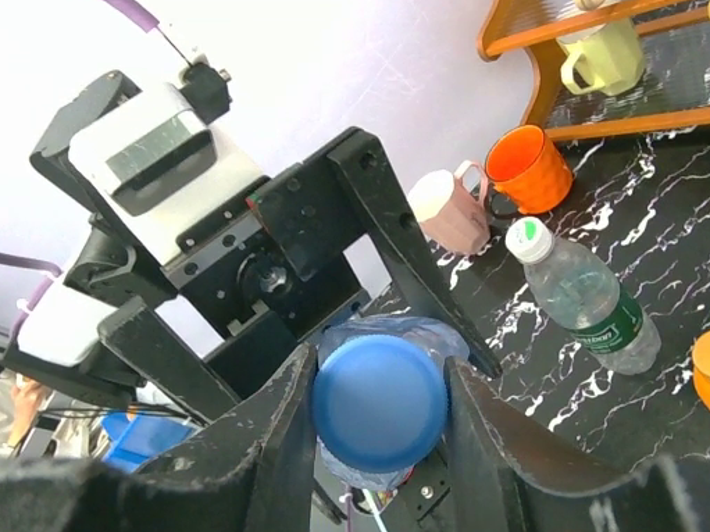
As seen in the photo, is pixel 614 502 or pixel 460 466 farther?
pixel 460 466

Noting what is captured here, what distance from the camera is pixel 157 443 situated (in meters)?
1.078

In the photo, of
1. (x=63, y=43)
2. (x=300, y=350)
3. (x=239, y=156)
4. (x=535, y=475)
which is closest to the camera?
(x=535, y=475)

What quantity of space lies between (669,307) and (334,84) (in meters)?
0.515

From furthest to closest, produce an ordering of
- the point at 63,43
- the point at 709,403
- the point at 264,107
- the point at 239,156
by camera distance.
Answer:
the point at 264,107, the point at 63,43, the point at 709,403, the point at 239,156

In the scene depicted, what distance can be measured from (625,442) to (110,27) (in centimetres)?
71.9

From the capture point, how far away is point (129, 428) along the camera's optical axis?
1.039 meters

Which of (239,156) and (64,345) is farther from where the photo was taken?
(64,345)

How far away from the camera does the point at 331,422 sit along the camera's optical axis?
12.1 cm

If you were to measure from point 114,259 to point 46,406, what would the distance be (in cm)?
58.6

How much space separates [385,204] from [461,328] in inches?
2.54

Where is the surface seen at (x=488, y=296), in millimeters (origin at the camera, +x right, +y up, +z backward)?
(178, -41, -715)

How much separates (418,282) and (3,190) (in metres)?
0.650

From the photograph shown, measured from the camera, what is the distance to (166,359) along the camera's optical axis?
0.219m

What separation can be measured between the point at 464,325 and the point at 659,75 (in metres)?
0.631

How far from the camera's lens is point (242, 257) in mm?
260

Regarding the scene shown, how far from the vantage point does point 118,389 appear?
54.5cm

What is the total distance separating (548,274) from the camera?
423 mm

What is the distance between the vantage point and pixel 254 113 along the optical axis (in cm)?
75.3

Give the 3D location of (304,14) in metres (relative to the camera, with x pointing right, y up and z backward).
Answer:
(-0.063, 0.324, -0.719)

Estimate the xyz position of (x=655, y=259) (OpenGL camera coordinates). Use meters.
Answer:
(0.326, 0.008, -0.568)

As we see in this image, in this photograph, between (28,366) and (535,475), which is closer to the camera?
(535,475)

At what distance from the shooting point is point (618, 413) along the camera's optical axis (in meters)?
0.513
